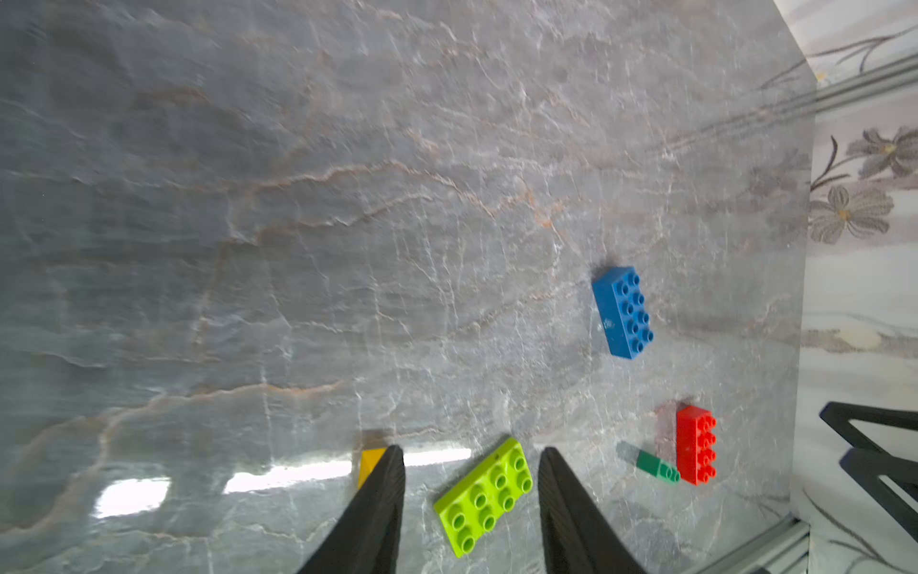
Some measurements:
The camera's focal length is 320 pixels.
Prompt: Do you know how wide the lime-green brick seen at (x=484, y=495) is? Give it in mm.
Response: 35

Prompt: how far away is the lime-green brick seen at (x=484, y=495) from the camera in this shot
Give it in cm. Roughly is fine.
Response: 19

